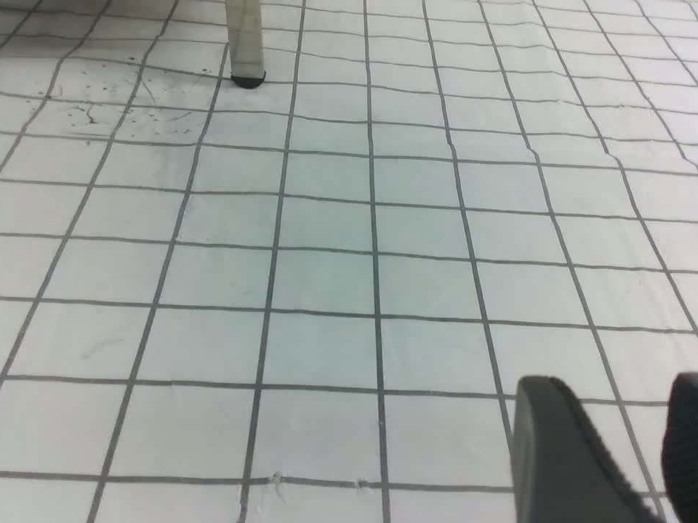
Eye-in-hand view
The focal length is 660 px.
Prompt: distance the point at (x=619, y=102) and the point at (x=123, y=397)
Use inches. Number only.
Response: 14.4

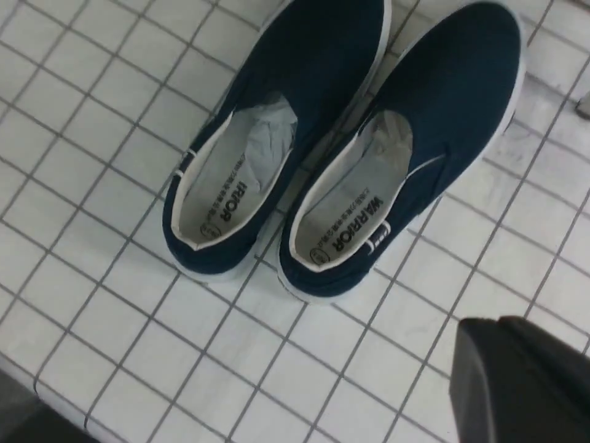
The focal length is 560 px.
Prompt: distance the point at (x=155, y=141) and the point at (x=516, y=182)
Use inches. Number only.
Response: 11.6

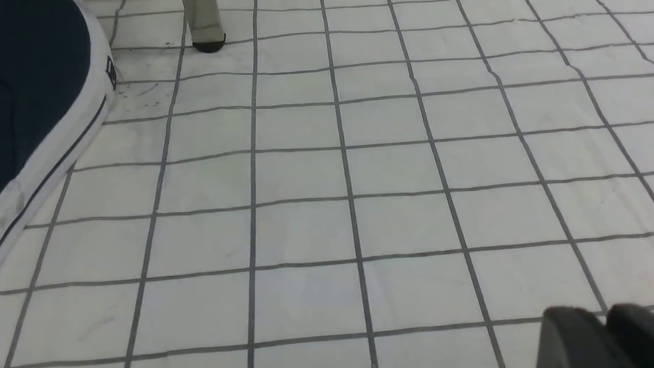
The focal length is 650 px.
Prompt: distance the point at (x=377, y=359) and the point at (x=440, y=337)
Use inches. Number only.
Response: 1.1

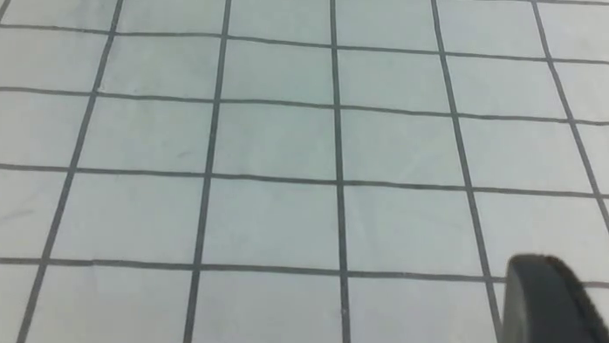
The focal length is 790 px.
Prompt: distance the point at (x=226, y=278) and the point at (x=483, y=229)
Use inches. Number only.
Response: 3.7

